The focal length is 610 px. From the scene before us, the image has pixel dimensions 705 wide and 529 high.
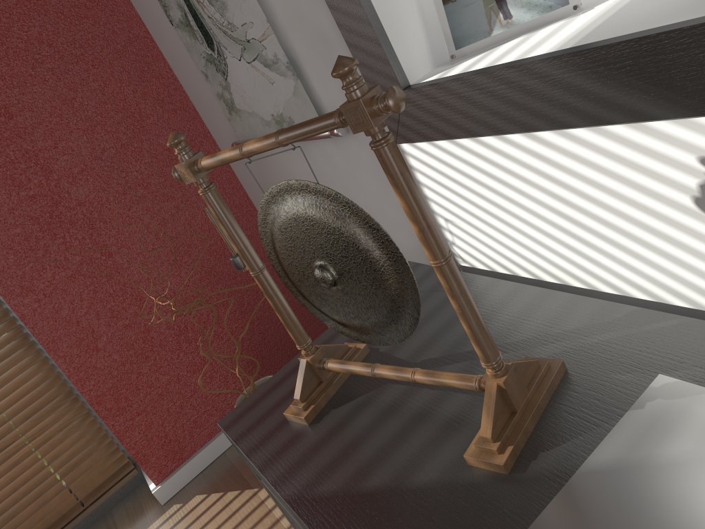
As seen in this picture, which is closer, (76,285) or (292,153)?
(292,153)

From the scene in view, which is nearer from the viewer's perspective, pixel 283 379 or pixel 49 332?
pixel 283 379

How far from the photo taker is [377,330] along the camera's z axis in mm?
867

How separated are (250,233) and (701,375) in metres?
1.71

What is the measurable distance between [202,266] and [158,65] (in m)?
0.68

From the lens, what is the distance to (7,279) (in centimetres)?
185

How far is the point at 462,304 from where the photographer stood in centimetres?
72

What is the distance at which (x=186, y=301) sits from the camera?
2.12 metres

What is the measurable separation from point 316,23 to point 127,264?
1.18 meters

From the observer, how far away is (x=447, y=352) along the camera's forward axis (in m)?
0.99

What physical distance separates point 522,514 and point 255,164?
57.9 inches

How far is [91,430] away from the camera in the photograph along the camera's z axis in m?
2.18

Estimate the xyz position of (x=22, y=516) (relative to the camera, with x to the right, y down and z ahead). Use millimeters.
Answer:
(-1135, 865, 2100)

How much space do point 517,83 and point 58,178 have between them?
1545 millimetres

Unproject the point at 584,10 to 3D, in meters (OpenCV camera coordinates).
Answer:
(0.33, -0.36, 0.87)

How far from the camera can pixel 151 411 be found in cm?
210

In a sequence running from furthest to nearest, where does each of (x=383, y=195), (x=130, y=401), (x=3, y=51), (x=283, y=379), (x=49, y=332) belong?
(x=130, y=401) → (x=49, y=332) → (x=3, y=51) → (x=383, y=195) → (x=283, y=379)

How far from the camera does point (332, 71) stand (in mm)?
613

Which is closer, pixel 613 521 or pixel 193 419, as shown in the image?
pixel 613 521

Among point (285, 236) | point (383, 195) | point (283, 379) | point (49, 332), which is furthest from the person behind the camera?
point (49, 332)

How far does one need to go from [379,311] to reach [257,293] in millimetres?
1477

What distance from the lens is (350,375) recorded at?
3.53 feet

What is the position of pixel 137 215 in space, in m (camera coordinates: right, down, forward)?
(-0.71, -0.16, 2.01)
